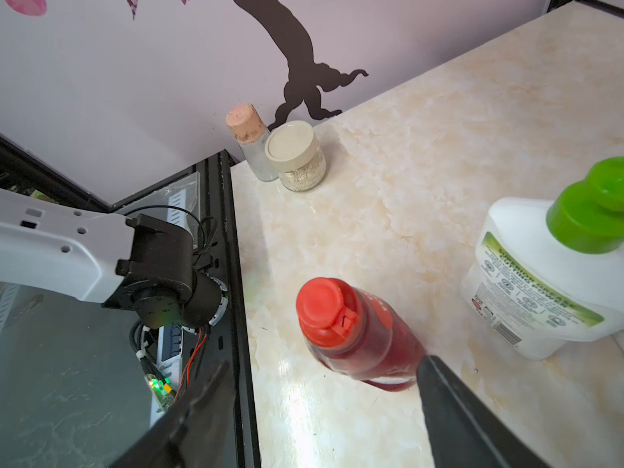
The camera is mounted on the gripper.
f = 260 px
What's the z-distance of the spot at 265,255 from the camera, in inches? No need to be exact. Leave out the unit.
16

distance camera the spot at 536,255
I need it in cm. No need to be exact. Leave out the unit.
14

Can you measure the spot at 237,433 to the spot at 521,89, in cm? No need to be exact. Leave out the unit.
58

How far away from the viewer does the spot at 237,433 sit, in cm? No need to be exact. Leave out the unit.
29

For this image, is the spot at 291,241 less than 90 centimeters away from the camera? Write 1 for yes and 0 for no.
1

